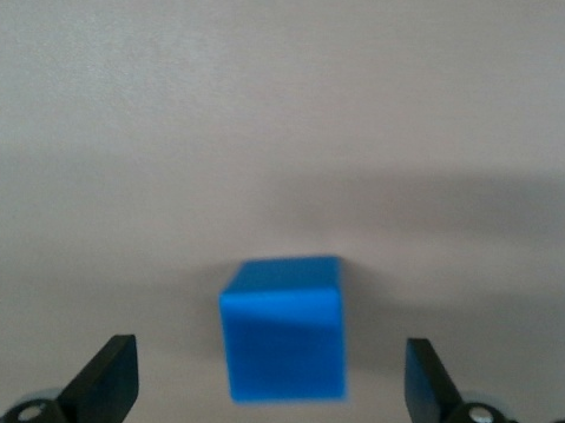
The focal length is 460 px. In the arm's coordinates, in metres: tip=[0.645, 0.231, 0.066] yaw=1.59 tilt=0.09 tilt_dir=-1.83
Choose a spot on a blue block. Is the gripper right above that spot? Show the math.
Blue block: at (281, 305)
Where the gripper would land: (284, 322)
Offset right in the image ≈ -0.002 m
Offset up in the image ≈ 0.007 m
Image right, in the arm's axes = (cos(yaw), sin(yaw)) = (cos(1.59), sin(1.59)) = (-0.019, 1.000)
Image up, in the arm's axes = (-sin(yaw), cos(yaw)) = (-1.000, -0.019)
Move = offset right * image right + offset up * image up = -0.002 * (-0.019, 1.000) + 0.007 * (-1.000, -0.019) = (-0.007, -0.002) m
Goal = tip + move = (0.645, 0.231) + (-0.007, -0.002) = (0.638, 0.229) m
Length of the move = sqrt((-0.007)^2 + (-0.002)^2) = 0.007 m
Lined up (within 0.02 m)? 0.007 < 0.02, so yes
